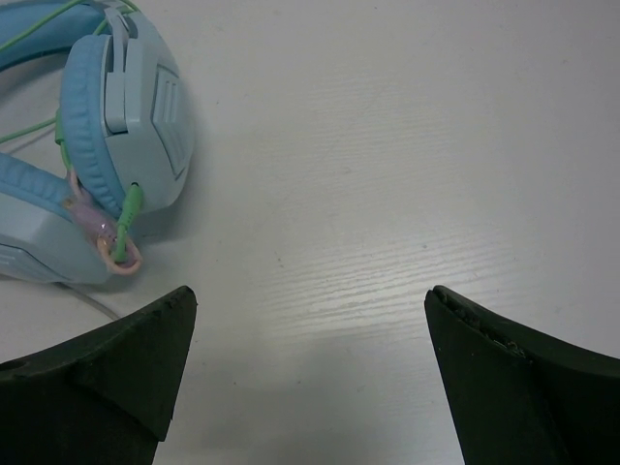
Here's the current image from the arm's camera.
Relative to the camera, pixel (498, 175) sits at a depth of 0.272 m.
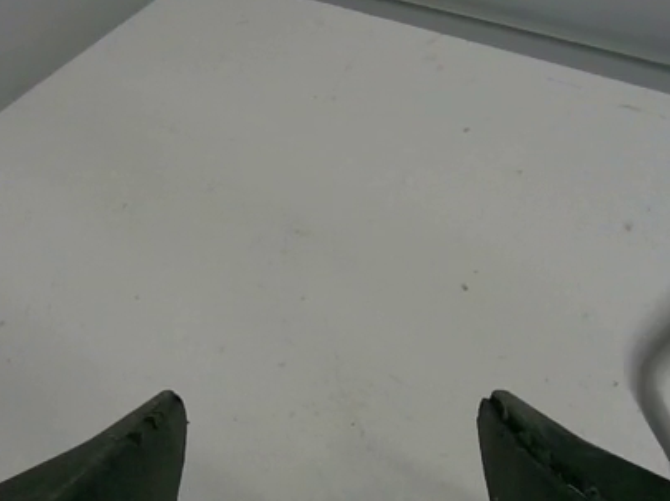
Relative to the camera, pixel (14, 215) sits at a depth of 0.391 m.
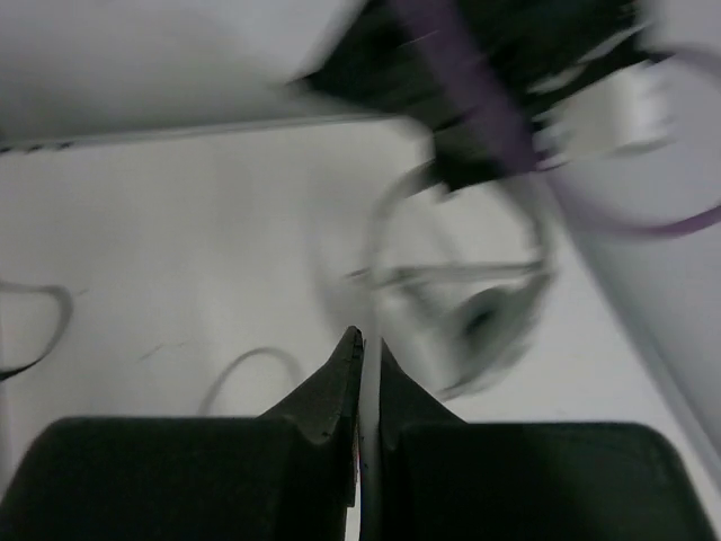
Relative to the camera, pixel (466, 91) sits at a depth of 0.172 m.
